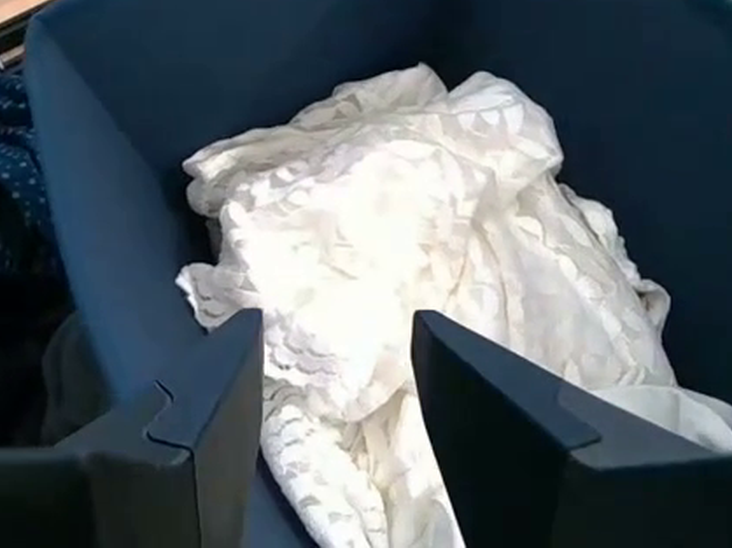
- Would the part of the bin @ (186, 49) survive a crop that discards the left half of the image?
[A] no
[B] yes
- [A] no
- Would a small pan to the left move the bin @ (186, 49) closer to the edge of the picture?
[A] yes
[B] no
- [B] no
